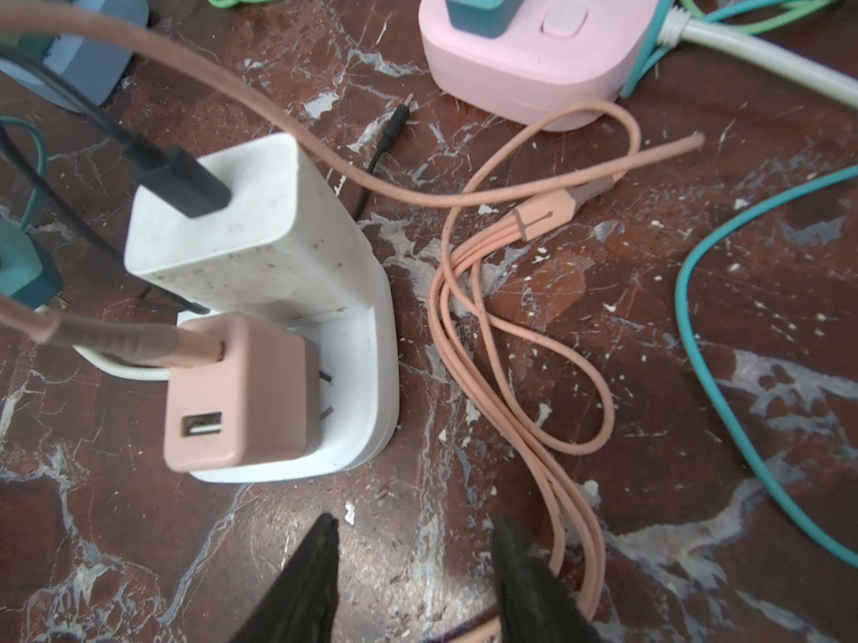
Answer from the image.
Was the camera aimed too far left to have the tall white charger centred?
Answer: no
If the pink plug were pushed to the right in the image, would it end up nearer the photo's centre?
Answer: yes
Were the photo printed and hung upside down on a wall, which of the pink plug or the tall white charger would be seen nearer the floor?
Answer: the tall white charger
